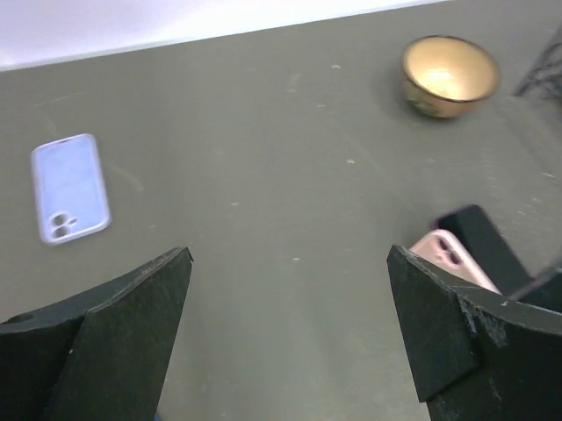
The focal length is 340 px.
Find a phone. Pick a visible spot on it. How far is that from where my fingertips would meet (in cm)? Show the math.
Where the fingertips would meet: pixel (287, 255), depth ~ 14.9 cm
Phone: pixel (71, 197), depth ~ 43.7 cm
Ahead = object depth - fingertip depth = 43.7 - 14.9 = 28.8 cm
Right of the fingertips ~ -27.6 cm
Down from the fingertips ~ -3.6 cm
Total distance = sqrt(ahead**2 + right**2 + down**2) = sqrt(28.8**2 + (-27.6)**2 + (-3.6)**2) = 40.1 cm
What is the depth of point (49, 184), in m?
0.446
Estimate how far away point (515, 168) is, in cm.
47.1
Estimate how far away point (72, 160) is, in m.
0.463
